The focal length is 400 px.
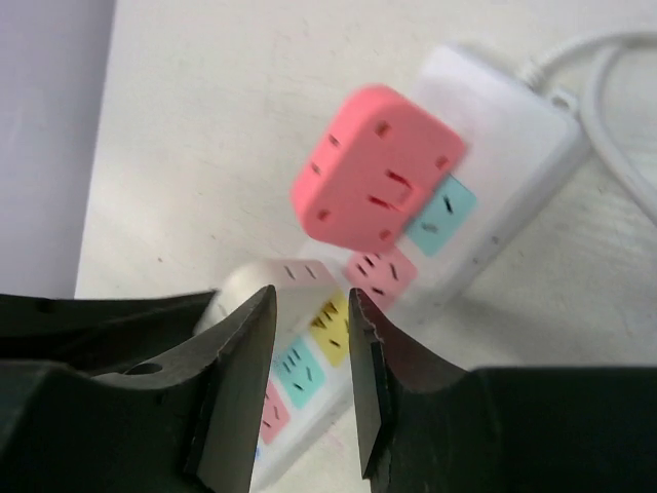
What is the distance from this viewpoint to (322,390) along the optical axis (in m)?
0.226

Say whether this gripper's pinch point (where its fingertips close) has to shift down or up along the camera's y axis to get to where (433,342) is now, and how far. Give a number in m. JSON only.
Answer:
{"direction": "down", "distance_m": 0.031}

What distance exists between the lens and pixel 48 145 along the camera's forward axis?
575 millimetres

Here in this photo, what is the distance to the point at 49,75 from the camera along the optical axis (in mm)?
546

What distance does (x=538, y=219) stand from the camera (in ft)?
0.584

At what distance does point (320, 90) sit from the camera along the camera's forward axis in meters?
0.269

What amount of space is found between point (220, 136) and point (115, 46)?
29.8cm

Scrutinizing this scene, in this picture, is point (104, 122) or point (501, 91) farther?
point (104, 122)

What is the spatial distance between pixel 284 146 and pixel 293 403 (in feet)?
0.578

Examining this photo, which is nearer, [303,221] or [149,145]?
[303,221]

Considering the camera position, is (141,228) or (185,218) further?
(141,228)

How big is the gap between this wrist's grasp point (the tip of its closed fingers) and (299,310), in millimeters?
53

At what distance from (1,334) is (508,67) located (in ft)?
0.765

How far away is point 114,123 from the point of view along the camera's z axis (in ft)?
1.690

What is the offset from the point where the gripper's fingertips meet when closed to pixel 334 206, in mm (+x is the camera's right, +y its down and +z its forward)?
(8, -34, 8)

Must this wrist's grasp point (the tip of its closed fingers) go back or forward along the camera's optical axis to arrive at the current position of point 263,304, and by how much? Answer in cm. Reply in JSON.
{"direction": "back", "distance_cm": 2.6}

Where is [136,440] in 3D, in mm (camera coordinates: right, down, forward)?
(-24, 23, 49)

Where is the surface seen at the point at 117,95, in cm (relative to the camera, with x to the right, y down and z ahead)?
(-27.0, -20.1, 50.9)

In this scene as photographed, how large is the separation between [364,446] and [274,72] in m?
0.281

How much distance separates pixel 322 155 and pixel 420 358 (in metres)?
0.091

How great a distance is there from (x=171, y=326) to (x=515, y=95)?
174 mm

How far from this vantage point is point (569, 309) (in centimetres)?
16.9

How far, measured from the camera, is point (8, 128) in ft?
1.765

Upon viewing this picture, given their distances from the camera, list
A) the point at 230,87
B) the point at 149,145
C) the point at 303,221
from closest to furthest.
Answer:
the point at 303,221, the point at 230,87, the point at 149,145

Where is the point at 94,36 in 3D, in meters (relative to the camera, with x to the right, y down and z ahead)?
(-0.331, -0.306, 0.562)

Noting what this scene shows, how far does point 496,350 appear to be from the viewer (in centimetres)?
19.0

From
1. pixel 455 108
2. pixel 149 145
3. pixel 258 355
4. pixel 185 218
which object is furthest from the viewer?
pixel 149 145
